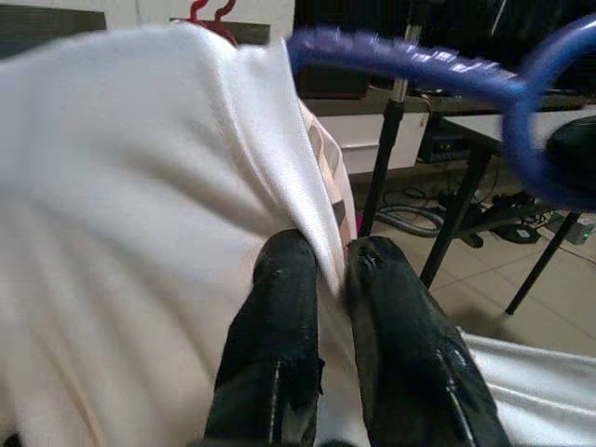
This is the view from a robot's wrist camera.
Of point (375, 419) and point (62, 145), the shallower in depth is point (375, 419).
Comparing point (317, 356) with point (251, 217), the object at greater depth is point (251, 217).
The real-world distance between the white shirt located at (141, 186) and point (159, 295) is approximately 0.03 meters.
